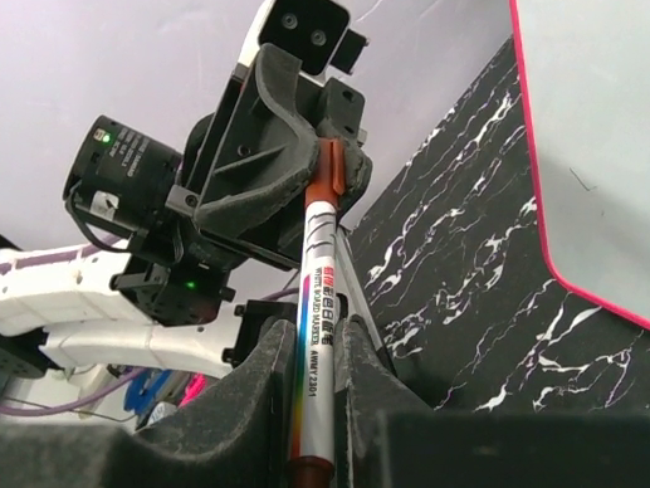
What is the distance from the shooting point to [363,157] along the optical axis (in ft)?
0.652

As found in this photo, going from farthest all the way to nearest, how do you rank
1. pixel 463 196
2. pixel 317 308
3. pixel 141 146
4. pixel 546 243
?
pixel 463 196
pixel 546 243
pixel 141 146
pixel 317 308

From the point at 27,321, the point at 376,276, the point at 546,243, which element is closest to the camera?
the point at 546,243

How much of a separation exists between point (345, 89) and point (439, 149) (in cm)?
40.3

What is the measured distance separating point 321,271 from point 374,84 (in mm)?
598

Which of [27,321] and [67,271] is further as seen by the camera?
[27,321]

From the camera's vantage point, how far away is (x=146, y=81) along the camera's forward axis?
0.672 meters

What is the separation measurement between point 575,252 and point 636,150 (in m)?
0.094

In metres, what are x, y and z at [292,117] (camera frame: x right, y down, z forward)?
(-0.013, -0.049, 0.216)

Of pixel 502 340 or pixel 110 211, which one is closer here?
pixel 110 211

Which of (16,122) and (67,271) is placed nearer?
(67,271)

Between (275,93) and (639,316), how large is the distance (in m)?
0.248

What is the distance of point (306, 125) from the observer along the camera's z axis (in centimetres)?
20.7

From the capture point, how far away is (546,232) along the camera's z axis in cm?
37.7

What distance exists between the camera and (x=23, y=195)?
718 mm

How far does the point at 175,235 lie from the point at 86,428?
1.100 feet

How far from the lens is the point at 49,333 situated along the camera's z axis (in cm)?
51.6

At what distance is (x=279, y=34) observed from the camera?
0.305 metres

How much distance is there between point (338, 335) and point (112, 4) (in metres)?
0.623

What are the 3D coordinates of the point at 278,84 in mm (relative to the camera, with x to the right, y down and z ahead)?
(-21, -74, 260)

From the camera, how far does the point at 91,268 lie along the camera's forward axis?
42.6 centimetres

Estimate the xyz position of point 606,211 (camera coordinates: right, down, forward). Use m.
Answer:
(0.166, -0.019, 0.315)

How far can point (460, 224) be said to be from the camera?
0.561 m
